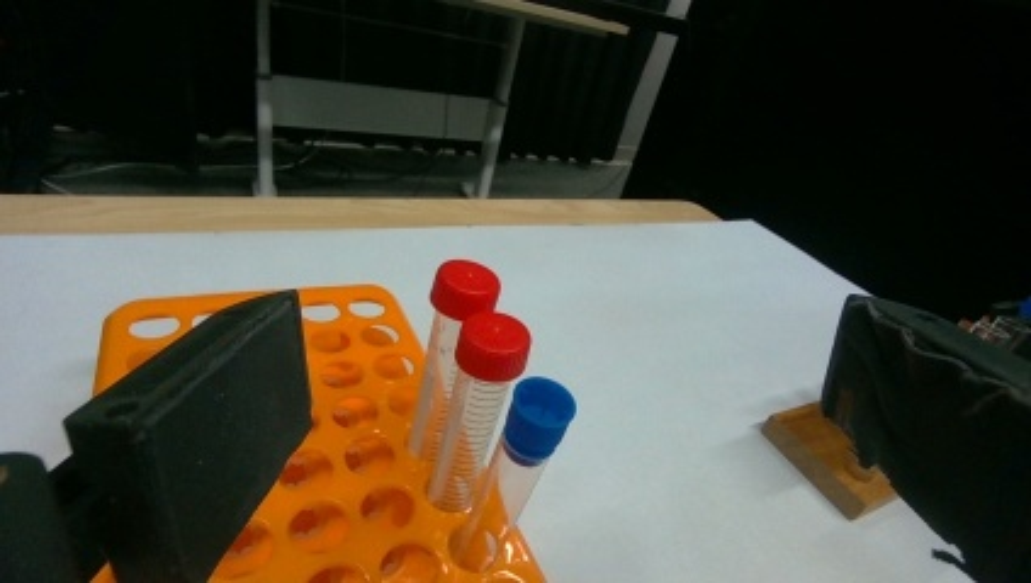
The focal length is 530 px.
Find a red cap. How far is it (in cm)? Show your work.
Position in the image: (492, 351)
Opposite edges: (458, 347), (528, 347)
Span in the image = 528 − 458 = 70 px
Actual span ≈ 2.0 cm
Depth = focal length × actual span / span in the image = 530 × 2.0 / 70 = 15.1 cm
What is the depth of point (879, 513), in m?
0.297
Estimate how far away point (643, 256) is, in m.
0.509
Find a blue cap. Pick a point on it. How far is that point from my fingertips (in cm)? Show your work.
Where the fingertips would meet: at (560, 327), depth ≈ 11.4 cm
Blue cap: at (543, 409), depth ≈ 13.2 cm
Ahead = object depth − fingertip depth = 13.2 − 11.4 = 1.8 cm
Right of the fingertips ≈ -0.3 cm
Down from the fingertips ≈ 2.2 cm
Total distance = √(ahead² + right² + down²) = √(1.8² + (-0.3)² + 2.2²) = 2.9 cm
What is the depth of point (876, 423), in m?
0.076
